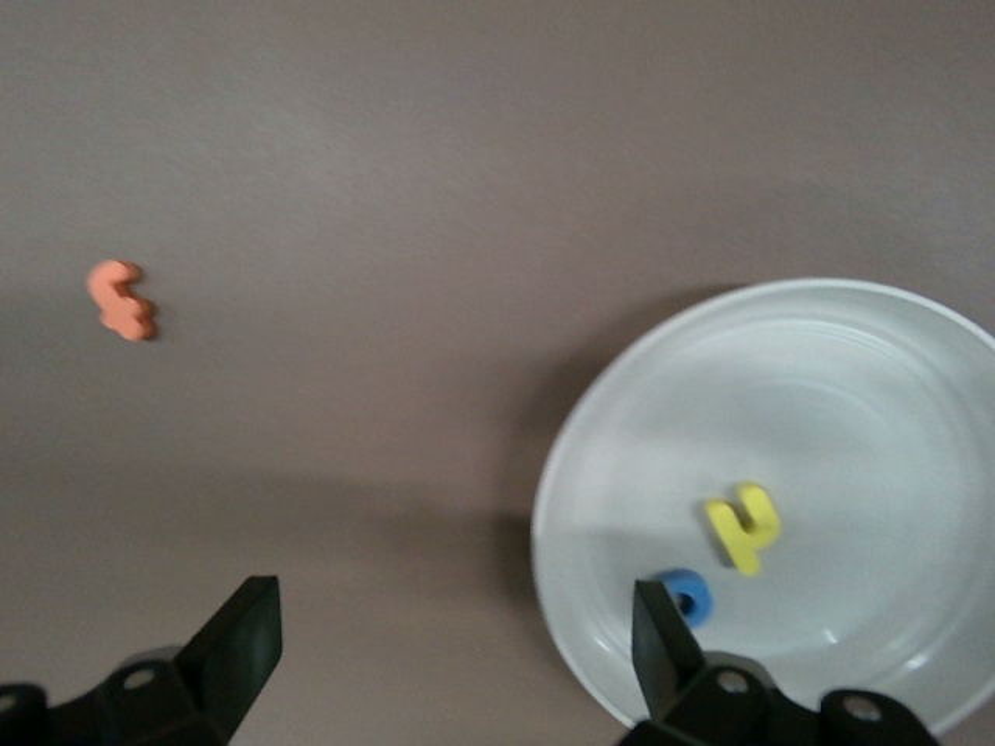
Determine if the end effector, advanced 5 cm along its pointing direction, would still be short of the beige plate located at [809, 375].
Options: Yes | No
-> Yes
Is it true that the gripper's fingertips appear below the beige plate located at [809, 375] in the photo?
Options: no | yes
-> yes
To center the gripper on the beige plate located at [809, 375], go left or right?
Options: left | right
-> right
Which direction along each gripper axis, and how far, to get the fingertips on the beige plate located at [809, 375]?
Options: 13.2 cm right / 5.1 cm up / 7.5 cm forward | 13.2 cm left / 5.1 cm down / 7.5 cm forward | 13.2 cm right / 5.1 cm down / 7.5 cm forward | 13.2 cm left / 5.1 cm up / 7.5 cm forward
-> 13.2 cm right / 5.1 cm up / 7.5 cm forward
